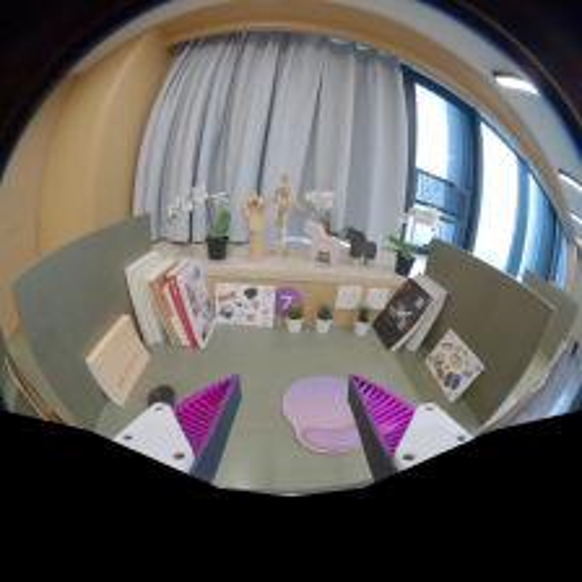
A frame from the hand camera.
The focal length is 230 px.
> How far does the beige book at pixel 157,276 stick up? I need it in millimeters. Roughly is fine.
approx. 238 mm
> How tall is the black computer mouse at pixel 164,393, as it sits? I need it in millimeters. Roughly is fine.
approx. 40 mm
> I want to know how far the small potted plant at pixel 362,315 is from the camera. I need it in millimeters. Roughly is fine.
approx. 808 mm
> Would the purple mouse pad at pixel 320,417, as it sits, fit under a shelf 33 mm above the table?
yep
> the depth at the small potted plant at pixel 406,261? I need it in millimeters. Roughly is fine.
approx. 811 mm
